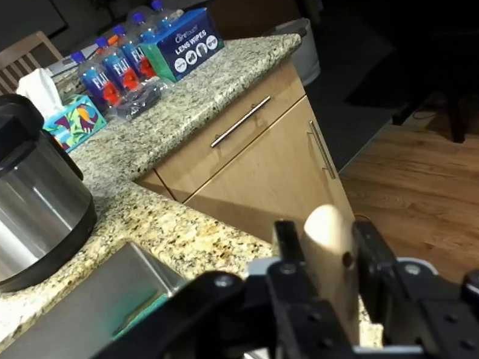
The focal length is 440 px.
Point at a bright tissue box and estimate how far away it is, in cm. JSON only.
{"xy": [73, 126], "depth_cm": 113.9}
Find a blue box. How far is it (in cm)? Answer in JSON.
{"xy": [180, 48], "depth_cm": 117.6}
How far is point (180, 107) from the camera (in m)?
1.05
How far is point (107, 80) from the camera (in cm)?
121.6
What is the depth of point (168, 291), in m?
0.79
